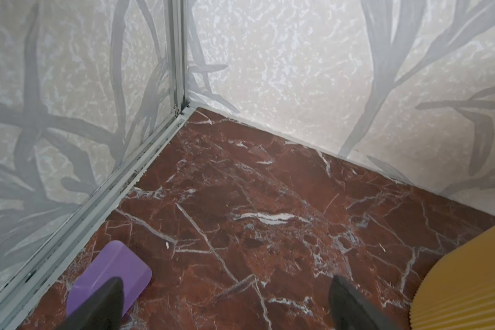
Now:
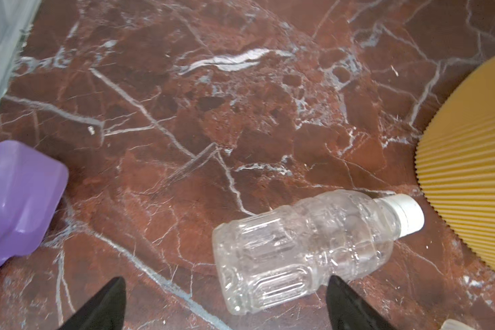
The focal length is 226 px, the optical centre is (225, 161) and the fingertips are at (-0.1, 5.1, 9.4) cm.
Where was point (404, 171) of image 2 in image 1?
out of view
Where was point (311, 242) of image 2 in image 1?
out of view
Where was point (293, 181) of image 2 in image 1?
[314, 321]
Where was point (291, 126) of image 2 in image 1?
[310, 274]
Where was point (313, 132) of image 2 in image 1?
[327, 282]
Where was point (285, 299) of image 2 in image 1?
out of view
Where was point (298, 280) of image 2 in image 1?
out of view
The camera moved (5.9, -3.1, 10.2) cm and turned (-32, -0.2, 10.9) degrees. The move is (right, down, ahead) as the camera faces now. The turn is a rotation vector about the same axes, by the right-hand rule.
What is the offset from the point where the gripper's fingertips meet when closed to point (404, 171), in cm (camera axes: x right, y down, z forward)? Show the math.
Match in image 1: out of view, so can't triangulate
Depth ~ 22.7 cm
Right of the camera = (x - centre x) * depth / focal length = (404 - 225) * 22.7 / 226 = 18.0 cm
Down from the camera = (y - centre y) * depth / focal length = (171 - 161) * 22.7 / 226 = 1.0 cm
Offset = (right, down, depth) - fingertips = (18.0, 1.0, 22.7) - (-0.1, 5.1, 9.4) = (18.1, -4.1, 13.3) cm
Between the fingers? no
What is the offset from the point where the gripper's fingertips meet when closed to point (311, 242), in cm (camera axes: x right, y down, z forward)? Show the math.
Match in image 1: out of view, so can't triangulate
Depth ~ 16.2 cm
Right of the camera ~ 6.2 cm
Down from the camera ~ 5.4 cm
Offset = (right, down, depth) - fingertips = (6.2, 5.4, 16.2) - (-0.1, 5.1, 9.4) = (6.3, 0.3, 6.8) cm
Between the fingers? no
